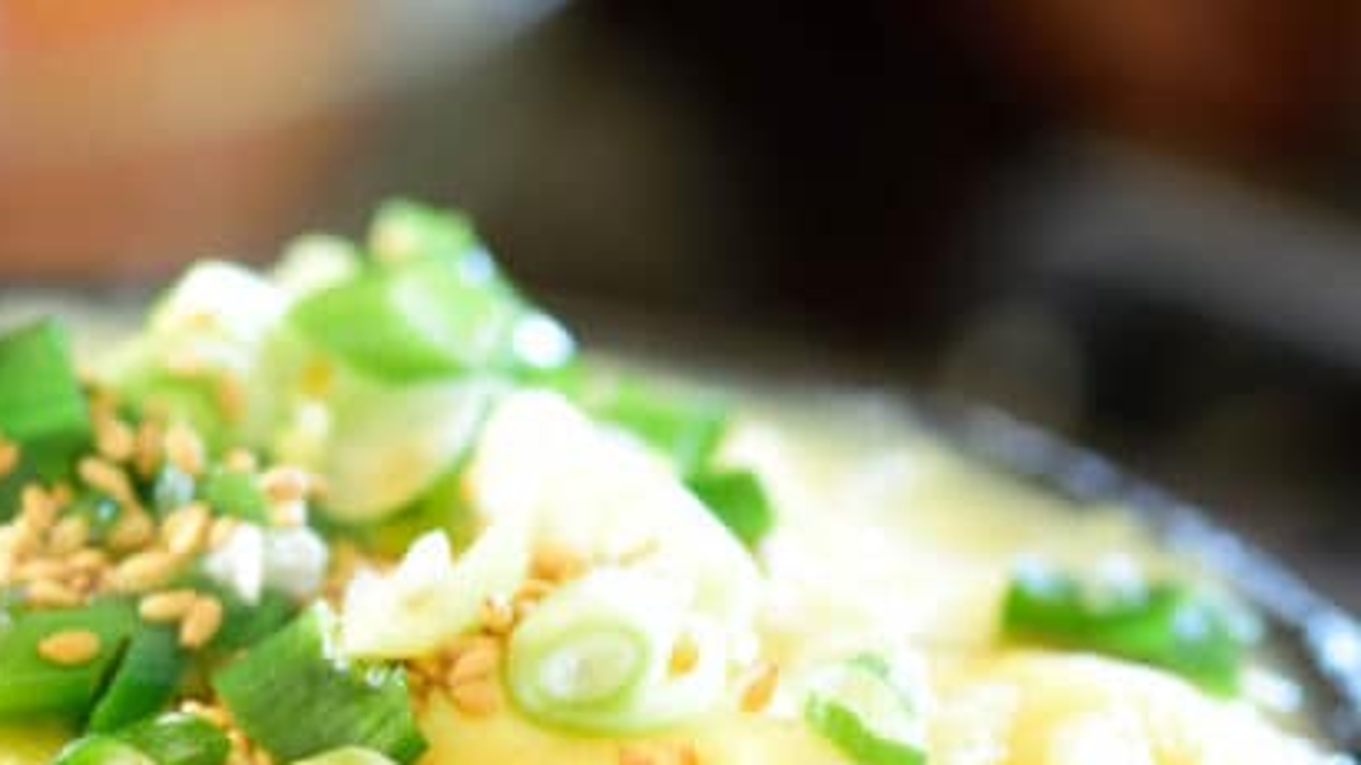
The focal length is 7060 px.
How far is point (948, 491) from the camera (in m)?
0.440
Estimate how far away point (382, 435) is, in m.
0.412
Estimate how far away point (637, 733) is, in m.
0.387
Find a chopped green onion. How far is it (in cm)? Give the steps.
Pixel: (428, 319)
Edges: (286, 316), (564, 329)
Size in pixels = sqrt((564 - 286)^2 + (329 - 316)^2) = 278 px
True size ≈ 1.6 cm
Distance from the camera = focal length * true size / size in pixels = 7060 * 1.6 / 278 = 40.6 cm
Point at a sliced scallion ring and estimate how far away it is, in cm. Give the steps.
Pixel: (1134, 620)
Edges: (1005, 594), (1253, 644)
Size in pixels = sqrt((1253 - 1005)^2 + (644 - 594)^2) = 253 px
True size ≈ 1.5 cm
Distance from the camera = focal length * true size / size in pixels = 7060 * 1.5 / 253 = 41.9 cm
